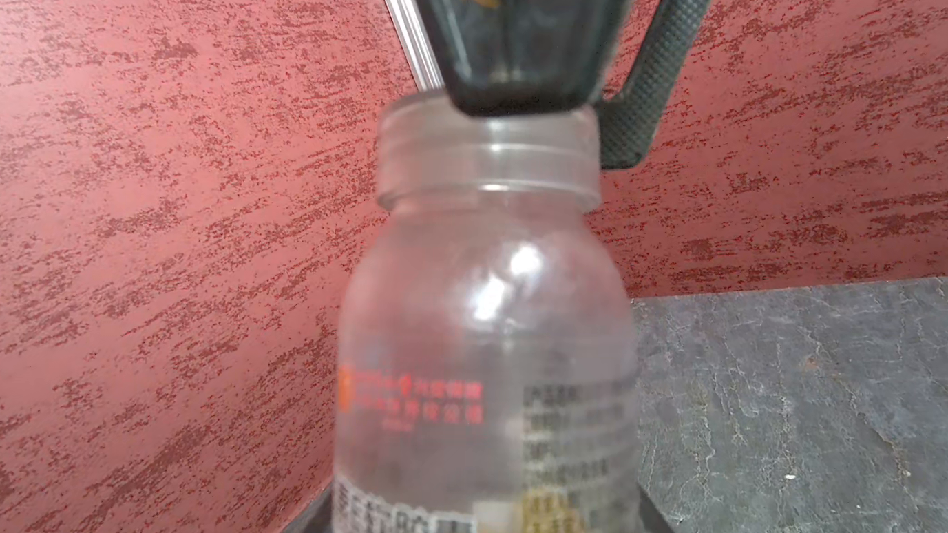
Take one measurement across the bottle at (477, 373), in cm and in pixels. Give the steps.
Physical size: about 4.4 cm
Edge pixels: (339, 373), (634, 373)
Apparent size = 634 - 339 = 295 px
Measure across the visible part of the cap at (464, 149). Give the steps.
Physical size: about 3.6 cm
Edge pixels: (377, 149), (598, 151)
Apparent size = sqrt((598 - 377)^2 + (151 - 149)^2) = 221 px
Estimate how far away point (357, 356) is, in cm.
6.7
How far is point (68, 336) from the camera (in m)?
0.387
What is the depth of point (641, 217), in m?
0.675
